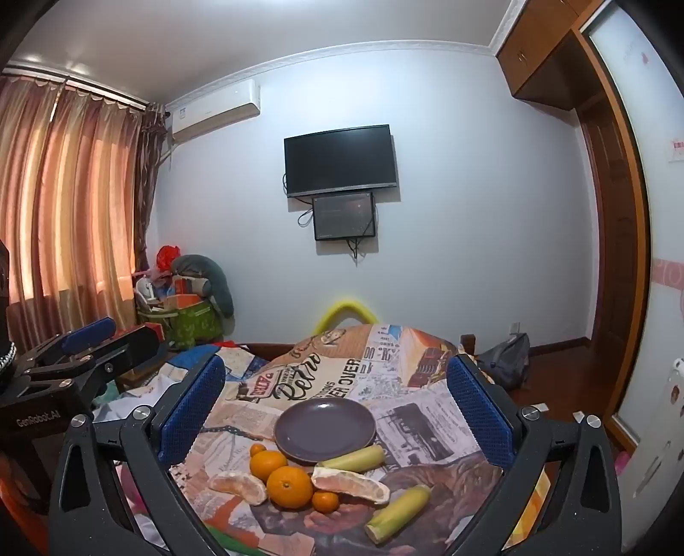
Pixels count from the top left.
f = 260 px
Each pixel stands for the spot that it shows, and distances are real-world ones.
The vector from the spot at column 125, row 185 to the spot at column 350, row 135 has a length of 180.8 cm.
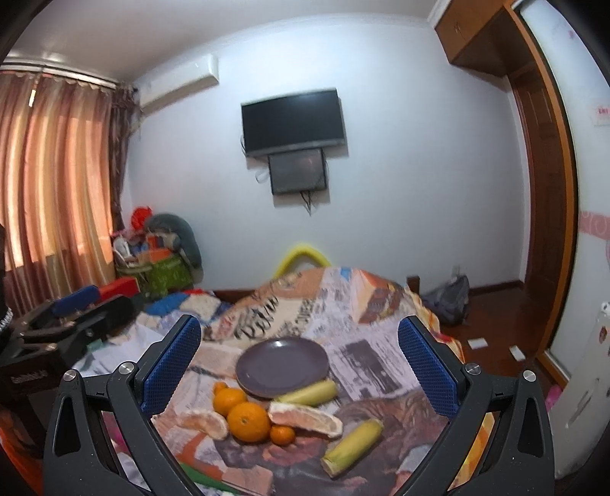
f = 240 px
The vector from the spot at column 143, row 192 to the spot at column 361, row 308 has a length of 216.1 cm.
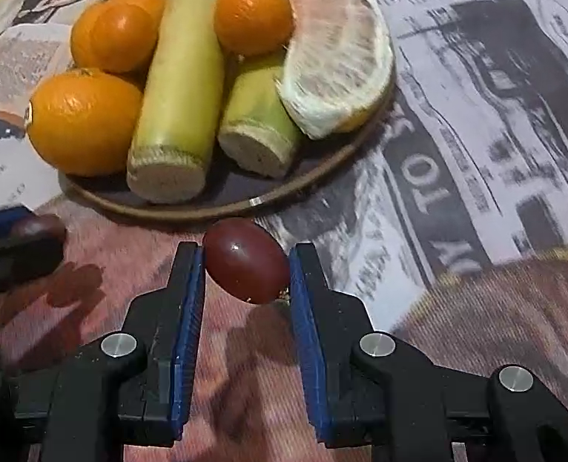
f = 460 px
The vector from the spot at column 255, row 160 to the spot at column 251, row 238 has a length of 8.0 cm.
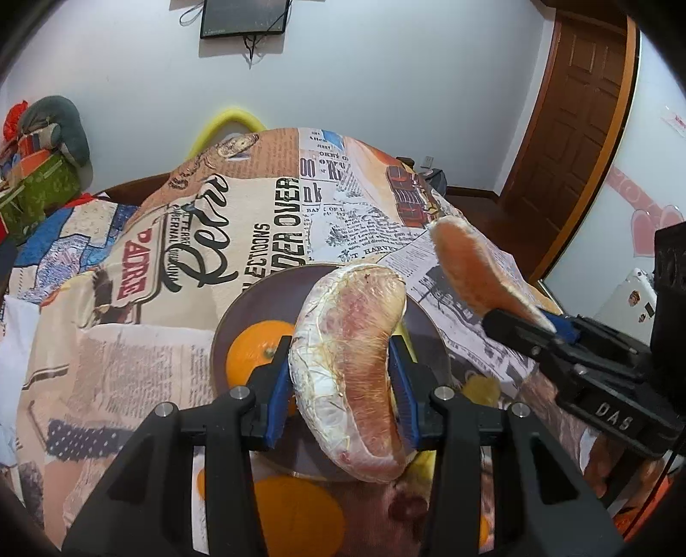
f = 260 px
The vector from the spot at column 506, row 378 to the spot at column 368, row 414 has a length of 19.7 cm.
